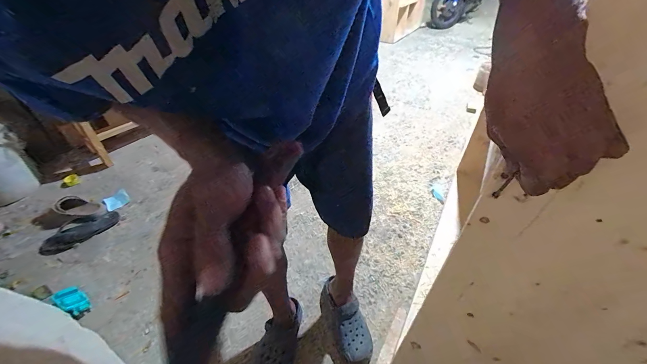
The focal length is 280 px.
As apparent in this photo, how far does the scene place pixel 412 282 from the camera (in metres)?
1.053

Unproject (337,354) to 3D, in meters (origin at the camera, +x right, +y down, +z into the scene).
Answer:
(0.044, 0.549, 0.883)

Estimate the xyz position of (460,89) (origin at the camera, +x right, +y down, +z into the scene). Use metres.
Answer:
(1.137, -0.767, 2.302)

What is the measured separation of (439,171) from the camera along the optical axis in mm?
1513

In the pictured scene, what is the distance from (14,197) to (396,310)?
1.723m

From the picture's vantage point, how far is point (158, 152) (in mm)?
1557

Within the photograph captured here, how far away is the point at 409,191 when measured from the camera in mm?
1401

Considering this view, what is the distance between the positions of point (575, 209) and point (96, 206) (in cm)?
167.2

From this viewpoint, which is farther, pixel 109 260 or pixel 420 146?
pixel 420 146

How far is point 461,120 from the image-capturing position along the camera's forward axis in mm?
1930

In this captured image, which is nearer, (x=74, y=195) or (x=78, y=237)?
(x=78, y=237)

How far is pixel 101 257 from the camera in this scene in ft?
3.584

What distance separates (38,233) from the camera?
46.33 inches

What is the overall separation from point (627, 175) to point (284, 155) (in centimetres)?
32.4

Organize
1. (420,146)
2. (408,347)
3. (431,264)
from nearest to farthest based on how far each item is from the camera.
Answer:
1. (408,347)
2. (431,264)
3. (420,146)

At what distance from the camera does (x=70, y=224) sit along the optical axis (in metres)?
1.233

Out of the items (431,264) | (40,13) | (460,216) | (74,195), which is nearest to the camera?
(40,13)

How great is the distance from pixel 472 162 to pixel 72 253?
1718 millimetres

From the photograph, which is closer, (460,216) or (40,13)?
(40,13)

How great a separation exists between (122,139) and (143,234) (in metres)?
0.688

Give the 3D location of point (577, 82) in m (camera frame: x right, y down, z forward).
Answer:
(0.193, -0.076, 0.211)

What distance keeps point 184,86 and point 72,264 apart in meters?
1.290

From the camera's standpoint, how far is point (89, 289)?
1.012m
